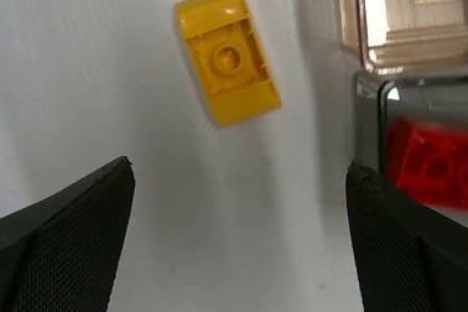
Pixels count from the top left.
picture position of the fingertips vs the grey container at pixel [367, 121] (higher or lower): lower
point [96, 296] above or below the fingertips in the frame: below
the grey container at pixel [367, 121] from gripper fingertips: 11 cm
